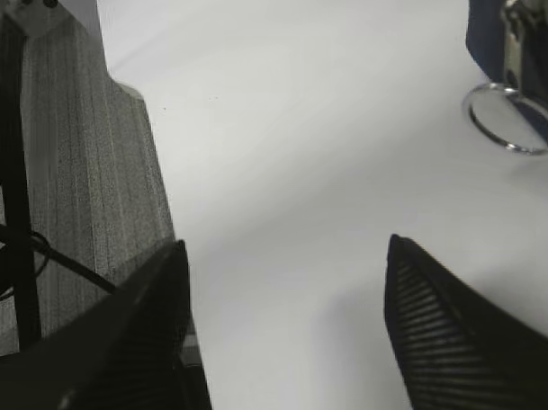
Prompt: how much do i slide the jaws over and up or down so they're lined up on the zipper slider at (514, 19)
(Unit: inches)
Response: 2.3 in right and 2.5 in up, then it's aligned.

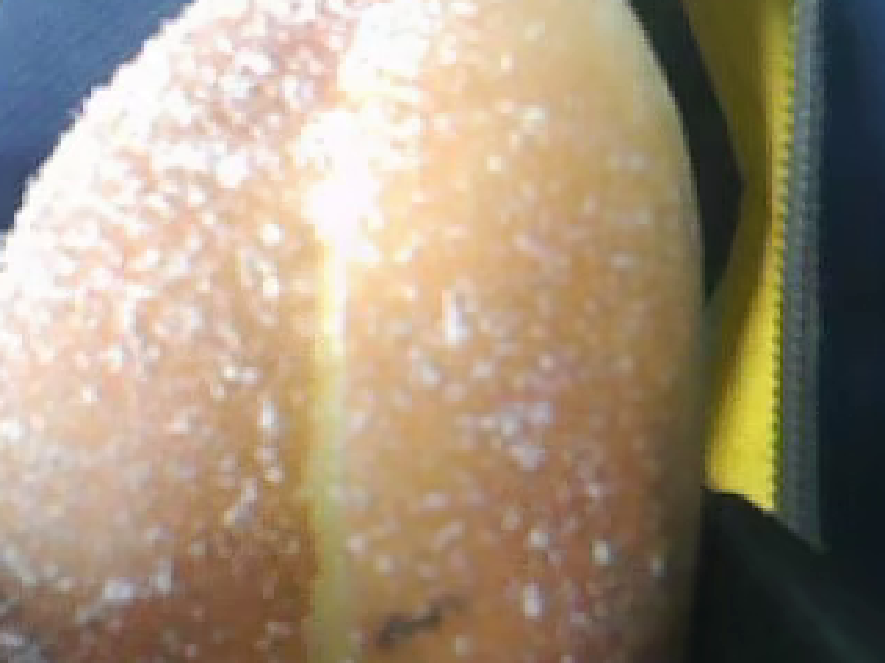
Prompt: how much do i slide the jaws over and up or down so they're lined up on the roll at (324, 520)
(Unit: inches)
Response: 0.0 in right and 0.9 in up, then it's aligned.

